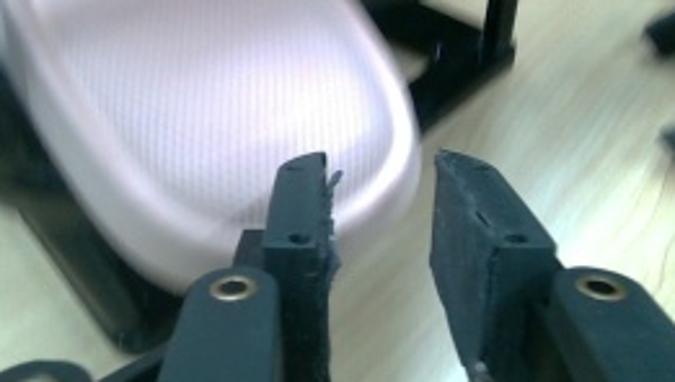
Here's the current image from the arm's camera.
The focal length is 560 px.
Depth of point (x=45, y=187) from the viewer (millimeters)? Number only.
151
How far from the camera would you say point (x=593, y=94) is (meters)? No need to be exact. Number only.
0.32
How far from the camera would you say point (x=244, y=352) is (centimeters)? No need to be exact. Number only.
6
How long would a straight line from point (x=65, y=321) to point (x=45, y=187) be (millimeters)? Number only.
116
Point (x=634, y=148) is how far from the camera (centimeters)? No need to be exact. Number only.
29
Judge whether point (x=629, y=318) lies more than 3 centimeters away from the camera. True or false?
true
